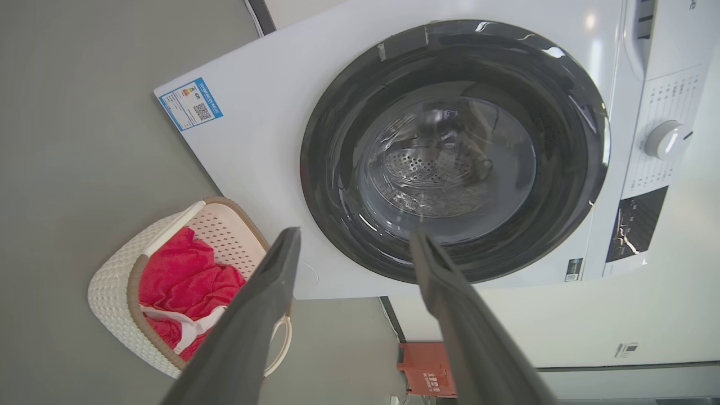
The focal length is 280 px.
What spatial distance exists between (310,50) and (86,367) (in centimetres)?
55.8

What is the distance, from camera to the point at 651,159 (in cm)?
43.3

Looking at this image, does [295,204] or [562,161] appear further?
[295,204]

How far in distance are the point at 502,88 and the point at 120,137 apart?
627mm

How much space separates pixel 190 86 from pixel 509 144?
569mm

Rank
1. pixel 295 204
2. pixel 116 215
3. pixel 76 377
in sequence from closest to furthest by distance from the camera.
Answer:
pixel 76 377, pixel 116 215, pixel 295 204

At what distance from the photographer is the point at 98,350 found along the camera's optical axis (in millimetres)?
372

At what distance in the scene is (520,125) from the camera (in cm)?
44.4

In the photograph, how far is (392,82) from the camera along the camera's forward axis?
426mm

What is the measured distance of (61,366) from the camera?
326mm

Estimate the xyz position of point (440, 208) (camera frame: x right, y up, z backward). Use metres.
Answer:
(0.175, 0.010, -0.593)

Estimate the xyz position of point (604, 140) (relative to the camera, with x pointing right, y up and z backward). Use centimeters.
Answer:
(38.7, 11.6, -41.9)

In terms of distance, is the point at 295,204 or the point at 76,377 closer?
the point at 76,377

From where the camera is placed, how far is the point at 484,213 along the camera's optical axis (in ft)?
1.86

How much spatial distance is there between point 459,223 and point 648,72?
37.7 cm

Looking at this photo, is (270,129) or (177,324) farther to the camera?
(270,129)

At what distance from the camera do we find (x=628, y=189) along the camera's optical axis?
0.47 m

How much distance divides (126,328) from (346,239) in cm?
37.8

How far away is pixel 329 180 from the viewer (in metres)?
0.52

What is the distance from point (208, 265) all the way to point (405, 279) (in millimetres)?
416

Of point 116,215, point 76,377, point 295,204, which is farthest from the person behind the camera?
point 295,204

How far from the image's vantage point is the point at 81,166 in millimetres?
396

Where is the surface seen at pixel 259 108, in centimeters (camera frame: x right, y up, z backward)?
(-17.7, 18.8, -49.0)
